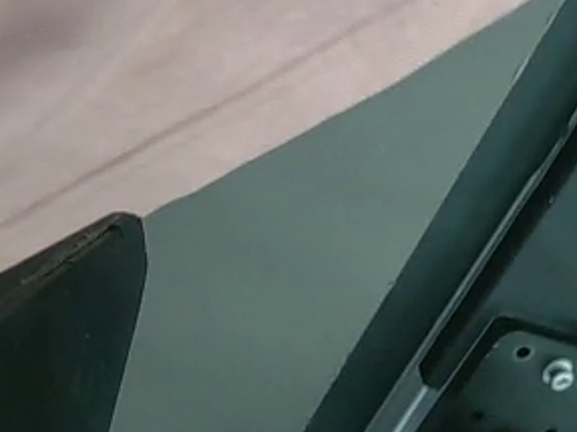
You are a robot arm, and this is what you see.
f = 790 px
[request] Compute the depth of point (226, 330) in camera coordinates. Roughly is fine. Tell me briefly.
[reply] Around 33 centimetres.
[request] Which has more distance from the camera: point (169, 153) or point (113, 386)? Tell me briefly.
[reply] Point (169, 153).
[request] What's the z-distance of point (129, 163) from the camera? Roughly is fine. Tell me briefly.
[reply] It's 28 centimetres away.
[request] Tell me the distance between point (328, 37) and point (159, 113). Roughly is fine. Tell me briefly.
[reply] It's about 6 centimetres.
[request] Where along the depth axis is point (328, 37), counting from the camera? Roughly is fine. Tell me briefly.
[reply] Estimated at 26 centimetres.
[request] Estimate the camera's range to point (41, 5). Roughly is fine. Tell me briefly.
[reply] 24 centimetres.
